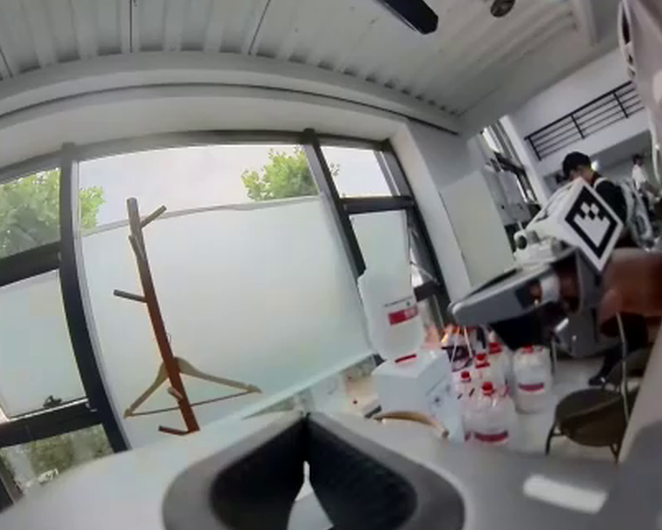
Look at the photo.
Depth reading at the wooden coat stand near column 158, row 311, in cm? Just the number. 57
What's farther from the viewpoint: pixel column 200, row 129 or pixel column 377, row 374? pixel column 200, row 129
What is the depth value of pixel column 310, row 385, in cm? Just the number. 146
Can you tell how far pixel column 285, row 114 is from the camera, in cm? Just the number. 164
